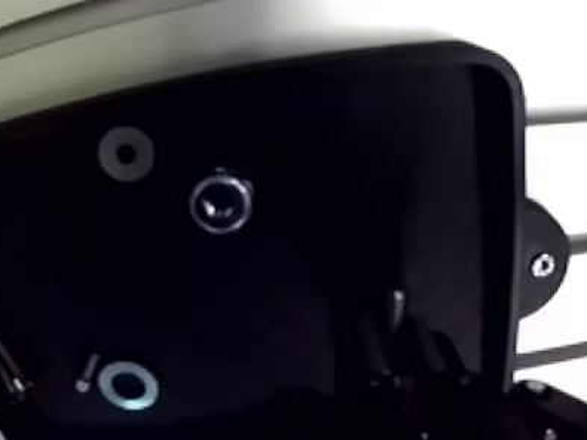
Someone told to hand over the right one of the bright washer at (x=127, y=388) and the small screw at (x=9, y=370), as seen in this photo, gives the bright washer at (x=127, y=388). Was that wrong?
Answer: no
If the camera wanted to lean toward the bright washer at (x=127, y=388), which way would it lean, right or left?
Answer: left
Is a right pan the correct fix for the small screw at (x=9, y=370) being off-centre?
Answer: no
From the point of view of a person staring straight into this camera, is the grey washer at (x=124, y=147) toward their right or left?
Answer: right
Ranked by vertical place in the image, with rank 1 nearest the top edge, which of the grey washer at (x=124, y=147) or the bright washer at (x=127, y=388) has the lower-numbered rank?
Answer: the grey washer
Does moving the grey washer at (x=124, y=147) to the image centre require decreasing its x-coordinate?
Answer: no
